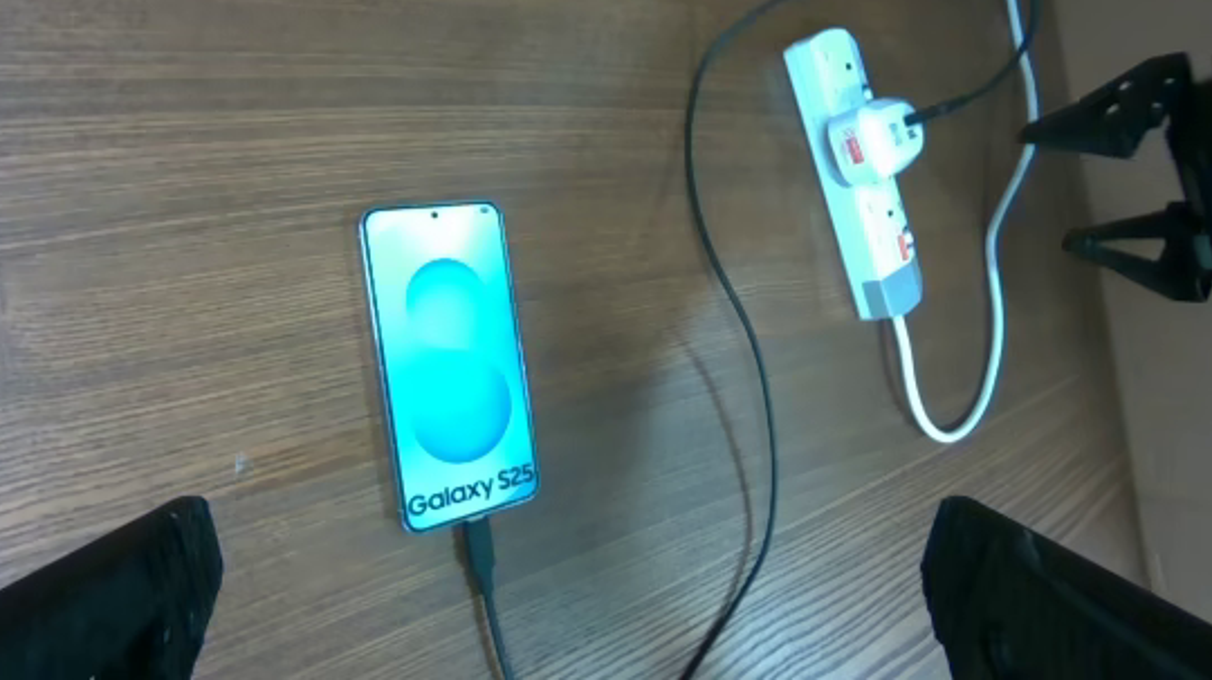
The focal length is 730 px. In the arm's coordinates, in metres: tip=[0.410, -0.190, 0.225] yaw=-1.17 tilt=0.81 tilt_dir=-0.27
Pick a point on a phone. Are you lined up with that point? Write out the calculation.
Phone: at (434, 245)
Where the gripper would land, going straight down: (248, 430)
Gap right in the image ≈ 0.072 m
Gap up in the image ≈ 0.082 m
Image right, in the arm's axes = (cos(yaw), sin(yaw)) = (cos(-1.17), sin(-1.17)) = (0.390, -0.921)
Image up, in the arm's axes = (-sin(yaw), cos(yaw)) = (0.921, 0.390)
Move = gap right × image right + gap up × image up = 0.072 × (0.390, -0.921) + 0.082 × (0.921, 0.390) = (0.104, -0.034) m
Goal = tip + move = (0.410, -0.190) + (0.104, -0.034) = (0.514, -0.224) m
Length of the move = √(0.104² + (-0.034)²) = 0.109 m
Lined up (within 0.02 m)? 0.109 ≥ 0.02, so no
